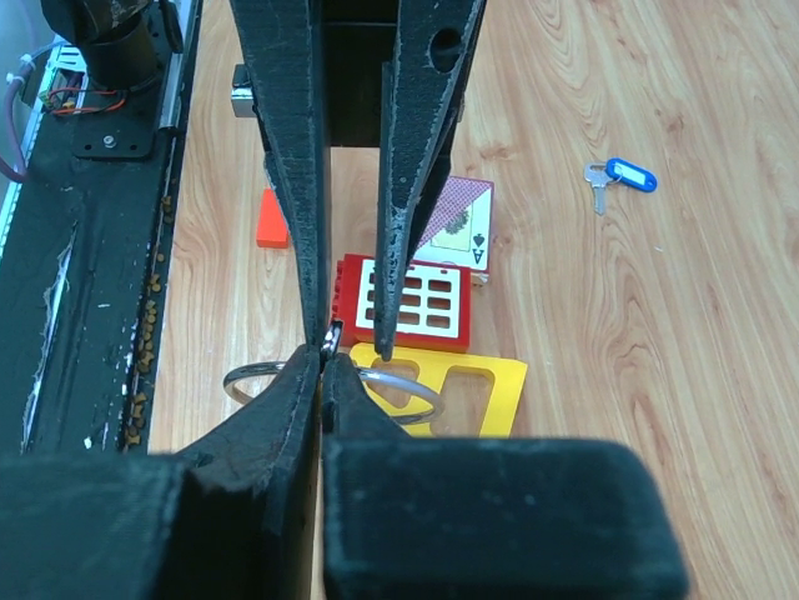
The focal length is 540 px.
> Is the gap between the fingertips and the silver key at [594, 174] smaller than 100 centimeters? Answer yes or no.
Yes
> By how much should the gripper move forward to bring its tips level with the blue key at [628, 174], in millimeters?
308
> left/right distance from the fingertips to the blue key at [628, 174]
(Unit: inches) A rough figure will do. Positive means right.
10
